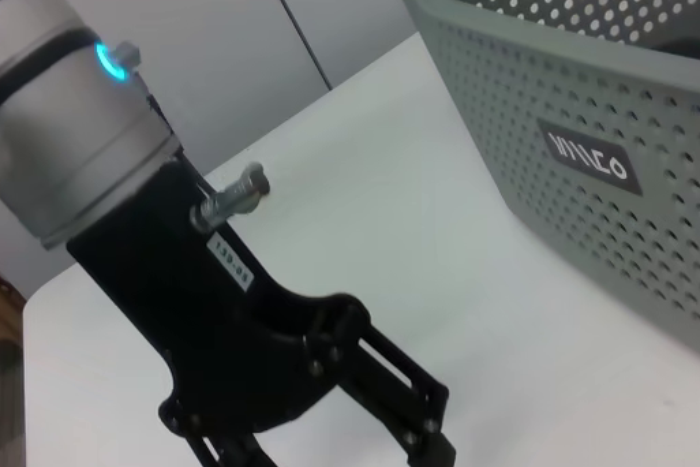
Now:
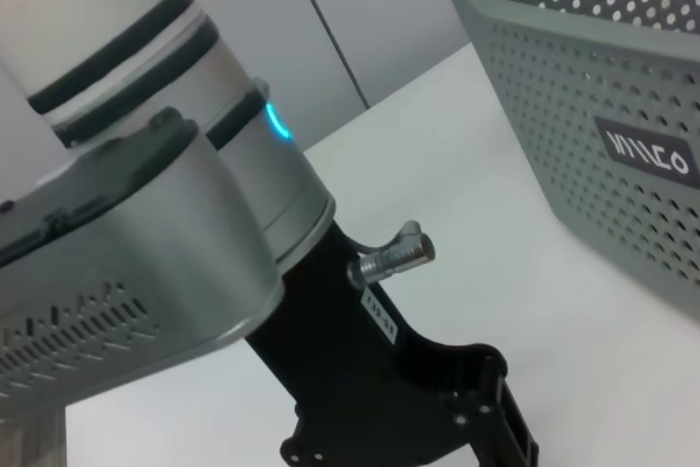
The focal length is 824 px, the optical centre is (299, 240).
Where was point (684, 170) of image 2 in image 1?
[622, 175]
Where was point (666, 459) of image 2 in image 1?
[608, 459]
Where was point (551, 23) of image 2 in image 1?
[491, 26]
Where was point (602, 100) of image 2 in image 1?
[543, 103]
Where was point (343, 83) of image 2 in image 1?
[304, 65]
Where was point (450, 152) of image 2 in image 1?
[409, 138]
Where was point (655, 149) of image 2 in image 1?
[595, 153]
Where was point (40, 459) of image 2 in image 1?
[15, 438]
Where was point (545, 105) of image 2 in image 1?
[491, 103]
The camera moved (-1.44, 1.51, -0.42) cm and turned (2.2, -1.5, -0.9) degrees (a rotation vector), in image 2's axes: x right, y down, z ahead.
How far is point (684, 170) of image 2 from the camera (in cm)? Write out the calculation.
Match in image 1: (622, 175)
Lens distortion: small
Without the rotation = (622, 175) rotated by (-2.2, 1.5, 0.9) degrees = (647, 212)
Shift in y = 212 - 170 = 42 px
Pixels from centre = 212 - 240 = -28 px
Depth = (focal length × move down - pixels from centre × move ahead) / shift = (824 × 1.51 - (-28) × (-0.42)) / 42 = (1244.24 - 11.76) / 42 = 1232.48 / 42 = 29.3 cm
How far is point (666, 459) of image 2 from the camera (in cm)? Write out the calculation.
Match in image 1: (608, 459)
Lens distortion: small
Without the rotation = (608, 459) rotated by (-2.2, 1.5, 0.9) degrees = (633, 501)
Shift in y = 501 - 459 = 42 px
Pixels from centre = 501 - 240 = 261 px
Depth = (focal length × move down - pixels from centre × move ahead) / shift = (824 × 1.51 - 261 × (-0.42)) / 42 = (1244.24 - (-109.62)) / 42 = 1353.86 / 42 = 32.2 cm
